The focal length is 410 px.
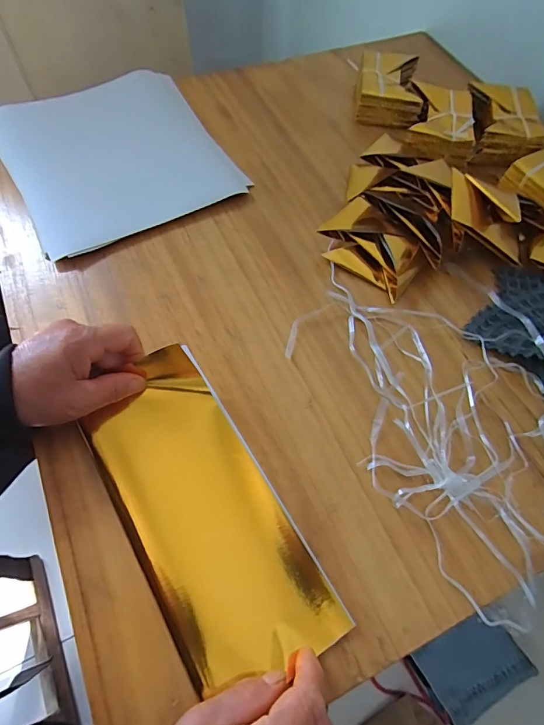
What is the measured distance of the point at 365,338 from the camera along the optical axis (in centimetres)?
37.3

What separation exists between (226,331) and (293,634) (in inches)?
9.38

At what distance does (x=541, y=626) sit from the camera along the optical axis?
2.530ft

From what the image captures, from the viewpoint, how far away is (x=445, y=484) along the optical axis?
301 millimetres

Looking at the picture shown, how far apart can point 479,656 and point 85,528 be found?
64.6 centimetres

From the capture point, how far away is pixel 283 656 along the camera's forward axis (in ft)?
0.83

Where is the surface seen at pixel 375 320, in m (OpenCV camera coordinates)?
(0.098, -0.040, 0.384)

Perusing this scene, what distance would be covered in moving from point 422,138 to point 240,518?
453 mm

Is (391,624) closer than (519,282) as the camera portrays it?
Yes

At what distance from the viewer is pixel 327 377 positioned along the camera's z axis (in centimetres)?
35.6

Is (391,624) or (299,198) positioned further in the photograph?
(299,198)

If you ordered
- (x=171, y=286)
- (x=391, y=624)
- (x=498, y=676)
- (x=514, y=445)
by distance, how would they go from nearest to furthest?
(x=391, y=624), (x=514, y=445), (x=171, y=286), (x=498, y=676)

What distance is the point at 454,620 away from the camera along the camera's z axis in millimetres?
274

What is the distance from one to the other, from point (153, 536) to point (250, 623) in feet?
0.29

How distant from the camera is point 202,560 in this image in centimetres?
28.6

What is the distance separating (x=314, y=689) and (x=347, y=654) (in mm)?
53

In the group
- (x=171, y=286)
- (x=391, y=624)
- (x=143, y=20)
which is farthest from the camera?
(x=143, y=20)

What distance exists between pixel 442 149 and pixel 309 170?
15.4 centimetres

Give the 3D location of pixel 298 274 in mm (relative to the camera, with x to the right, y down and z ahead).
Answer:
(27, -89, 410)

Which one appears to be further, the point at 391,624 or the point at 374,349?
the point at 374,349

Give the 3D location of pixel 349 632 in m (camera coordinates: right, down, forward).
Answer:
(0.052, 0.179, 0.269)

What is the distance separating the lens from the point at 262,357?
1.178 feet

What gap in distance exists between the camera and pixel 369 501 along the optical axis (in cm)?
30.9
